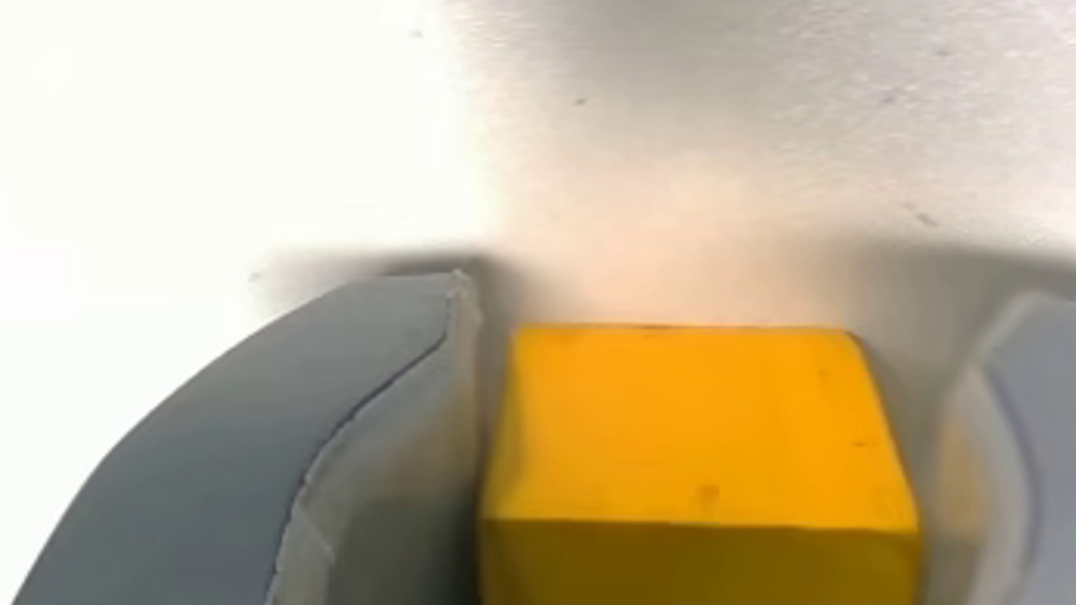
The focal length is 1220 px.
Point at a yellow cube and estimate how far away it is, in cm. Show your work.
Position in the image: (696, 519)
Endpoints: (482, 546), (919, 546)
Size in the image = 919 - 482 = 437 px
Actual size ~ 3.9 cm
Distance from the camera = focal length * actual size / size in the image = 1220 * 3.9 / 437 = 10.9 cm
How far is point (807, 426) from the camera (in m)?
0.121
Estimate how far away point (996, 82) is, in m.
0.124
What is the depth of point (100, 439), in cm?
16.1
